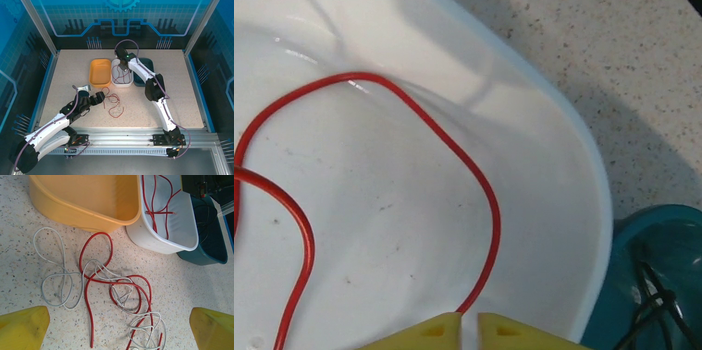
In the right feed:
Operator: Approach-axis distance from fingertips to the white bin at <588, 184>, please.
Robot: 0.042 meters.
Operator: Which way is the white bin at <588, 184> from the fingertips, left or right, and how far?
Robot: Right by 0.040 meters.
